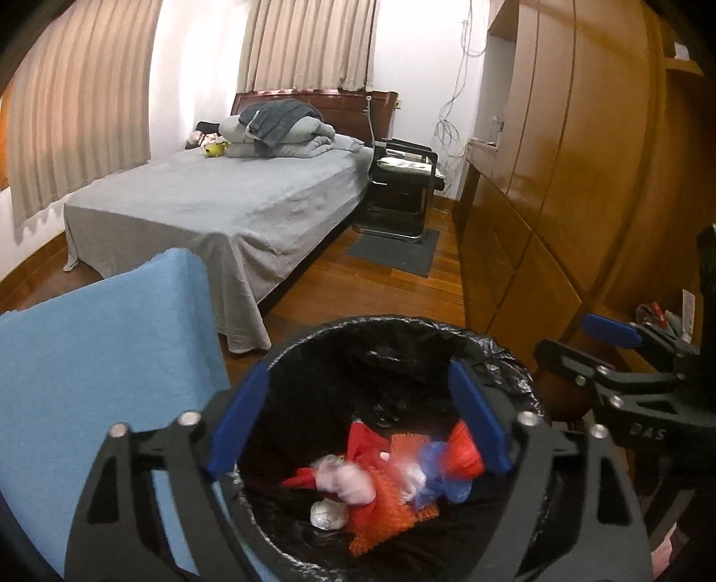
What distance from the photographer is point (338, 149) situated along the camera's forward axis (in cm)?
194.6

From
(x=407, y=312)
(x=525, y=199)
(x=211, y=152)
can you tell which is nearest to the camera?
(x=525, y=199)

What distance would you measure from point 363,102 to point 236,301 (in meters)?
2.260

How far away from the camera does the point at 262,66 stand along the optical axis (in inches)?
79.53

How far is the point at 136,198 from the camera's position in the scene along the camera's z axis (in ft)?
2.819

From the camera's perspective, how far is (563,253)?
491 millimetres

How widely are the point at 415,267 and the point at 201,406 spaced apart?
1435 mm

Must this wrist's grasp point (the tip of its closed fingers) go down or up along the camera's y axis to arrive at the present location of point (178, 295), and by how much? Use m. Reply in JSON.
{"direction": "up", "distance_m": 0.032}

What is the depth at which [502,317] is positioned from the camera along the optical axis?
2.616 ft

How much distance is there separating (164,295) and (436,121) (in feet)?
8.410

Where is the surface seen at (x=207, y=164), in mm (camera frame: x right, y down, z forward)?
(-978, -827, 1428)

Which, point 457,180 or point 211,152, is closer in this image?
point 211,152

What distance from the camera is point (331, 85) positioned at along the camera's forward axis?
205.2 cm

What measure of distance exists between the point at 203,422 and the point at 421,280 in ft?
4.716

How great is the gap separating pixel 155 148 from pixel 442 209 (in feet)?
10.162

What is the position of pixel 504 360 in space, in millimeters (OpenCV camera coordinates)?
(175, 81, 296)

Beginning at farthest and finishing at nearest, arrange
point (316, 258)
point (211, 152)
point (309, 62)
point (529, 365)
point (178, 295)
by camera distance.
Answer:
point (309, 62), point (211, 152), point (316, 258), point (529, 365), point (178, 295)

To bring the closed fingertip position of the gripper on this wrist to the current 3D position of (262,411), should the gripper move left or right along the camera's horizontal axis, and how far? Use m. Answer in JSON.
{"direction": "left", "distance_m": 0.098}

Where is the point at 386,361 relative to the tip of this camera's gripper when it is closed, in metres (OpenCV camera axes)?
(0.036, 0.056, 0.229)

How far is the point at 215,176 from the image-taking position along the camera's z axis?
3.697 feet

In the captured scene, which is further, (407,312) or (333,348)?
(407,312)

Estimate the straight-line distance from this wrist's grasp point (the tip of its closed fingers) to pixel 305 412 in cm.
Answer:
21.3

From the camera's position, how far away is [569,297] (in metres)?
0.439

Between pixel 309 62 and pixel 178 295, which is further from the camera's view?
pixel 309 62

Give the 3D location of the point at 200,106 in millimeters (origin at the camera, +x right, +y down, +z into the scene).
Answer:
(-1932, -2253, 2323)

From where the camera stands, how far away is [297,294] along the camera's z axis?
1.214 metres

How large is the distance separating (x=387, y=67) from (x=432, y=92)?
48.9 centimetres
